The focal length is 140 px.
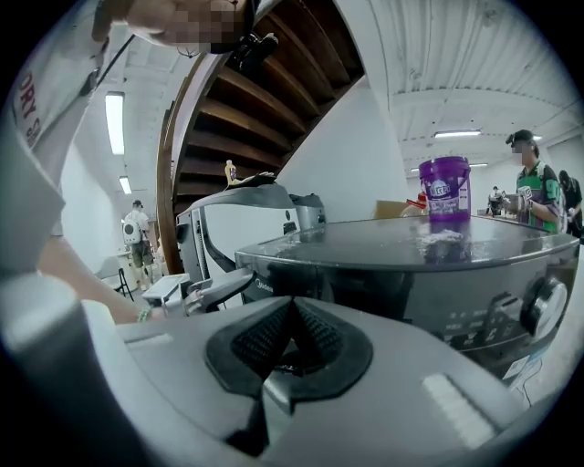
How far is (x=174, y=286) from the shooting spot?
0.17 m

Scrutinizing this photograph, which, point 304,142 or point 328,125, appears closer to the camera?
point 328,125

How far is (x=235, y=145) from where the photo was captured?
3.958 feet

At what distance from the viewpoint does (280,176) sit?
1.84m

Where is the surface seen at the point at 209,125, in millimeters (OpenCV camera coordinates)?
(-715, -881, 890)

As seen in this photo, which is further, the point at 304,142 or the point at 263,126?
the point at 304,142

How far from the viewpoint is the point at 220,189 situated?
1.54 metres

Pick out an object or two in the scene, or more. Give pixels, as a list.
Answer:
- purple cup [443,190]

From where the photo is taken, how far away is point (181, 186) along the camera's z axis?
3.797 feet

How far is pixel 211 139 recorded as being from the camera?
0.99m

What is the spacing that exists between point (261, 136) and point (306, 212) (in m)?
0.93

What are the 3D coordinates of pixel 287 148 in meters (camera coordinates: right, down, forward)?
(-0.079, -1.030, 1.596)

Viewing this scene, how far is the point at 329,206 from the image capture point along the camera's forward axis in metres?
1.57

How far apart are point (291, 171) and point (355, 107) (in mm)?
1113

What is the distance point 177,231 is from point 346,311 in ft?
2.80

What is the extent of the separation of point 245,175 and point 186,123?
898 millimetres

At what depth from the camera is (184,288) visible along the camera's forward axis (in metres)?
0.18

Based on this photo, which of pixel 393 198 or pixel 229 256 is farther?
pixel 393 198
